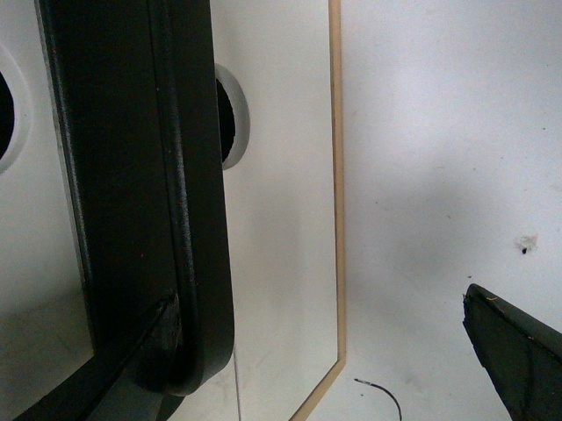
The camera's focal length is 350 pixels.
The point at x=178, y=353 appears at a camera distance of 92 mm.
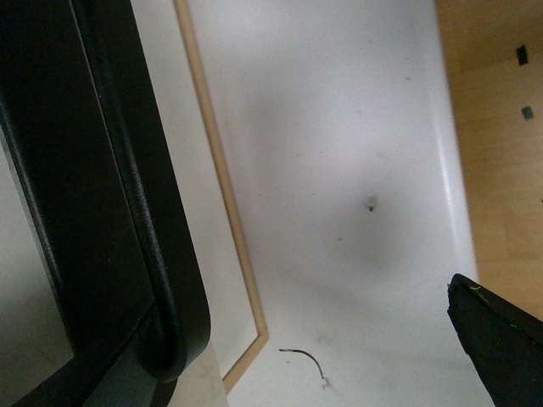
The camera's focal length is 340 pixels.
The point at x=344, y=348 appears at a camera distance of 258 mm.
